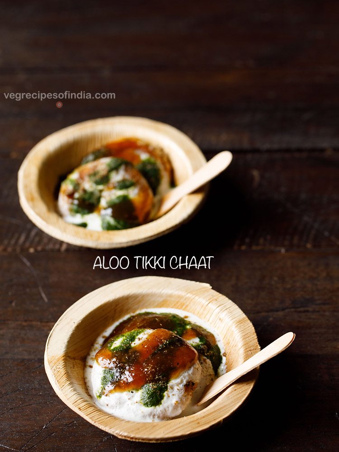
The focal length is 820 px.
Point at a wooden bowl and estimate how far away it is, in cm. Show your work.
Location: (129, 301)
Edges: (44, 354), (258, 346)
Size in pixels = sqrt((258 - 44)^2 + (354 - 346)^2) = 214 px
Real size: about 14.0 cm
Distance = focal length * real size / size in pixels = 820 * 14.0 / 214 = 53.6 cm
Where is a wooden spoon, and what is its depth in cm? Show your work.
Location: (247, 366)
Edges: (197, 404), (294, 334)
Size in pixels = sqrt((294 - 197)^2 + (404 - 334)^2) = 120 px
Real size: about 7.4 cm
Distance = focal length * real size / size in pixels = 820 * 7.4 / 120 = 50.6 cm
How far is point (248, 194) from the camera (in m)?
0.730
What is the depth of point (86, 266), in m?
0.655
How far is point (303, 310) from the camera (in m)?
0.621
